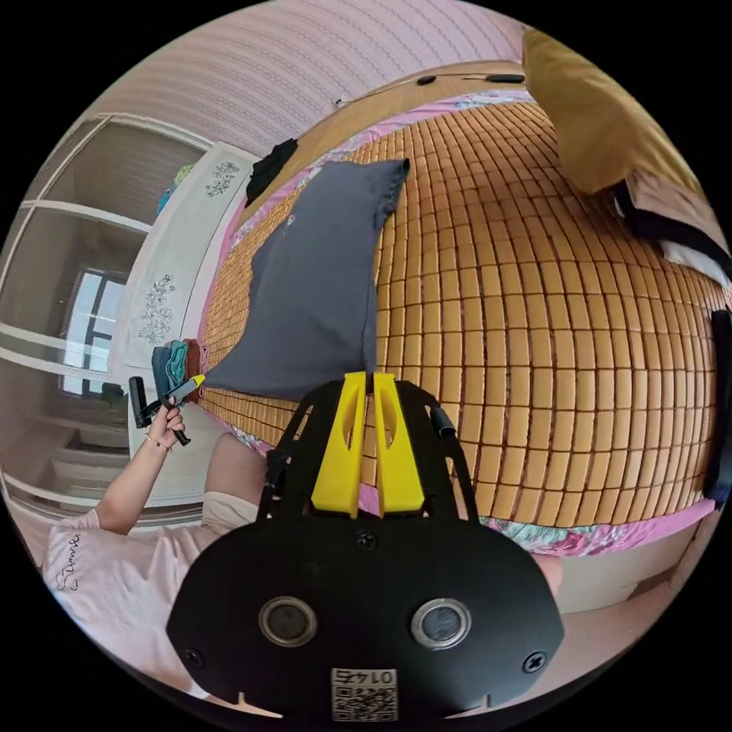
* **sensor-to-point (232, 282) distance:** 70.3 cm.
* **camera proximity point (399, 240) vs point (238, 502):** Point (399, 240).
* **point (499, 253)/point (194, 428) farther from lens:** Point (194, 428).
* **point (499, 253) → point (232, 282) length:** 87.5 cm.
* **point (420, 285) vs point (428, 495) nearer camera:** Point (428, 495).
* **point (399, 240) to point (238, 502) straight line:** 59.6 cm.
